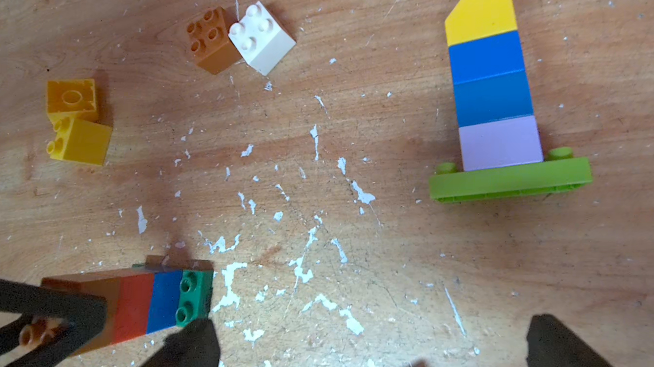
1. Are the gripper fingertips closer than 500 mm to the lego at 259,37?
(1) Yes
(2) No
1
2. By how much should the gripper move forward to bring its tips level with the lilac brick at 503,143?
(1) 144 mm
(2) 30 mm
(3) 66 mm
3
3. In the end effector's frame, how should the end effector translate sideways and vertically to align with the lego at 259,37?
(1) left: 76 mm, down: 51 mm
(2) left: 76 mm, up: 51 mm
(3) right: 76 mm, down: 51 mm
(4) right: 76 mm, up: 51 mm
2
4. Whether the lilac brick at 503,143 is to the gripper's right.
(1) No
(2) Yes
2
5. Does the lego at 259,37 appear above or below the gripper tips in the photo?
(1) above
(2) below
1
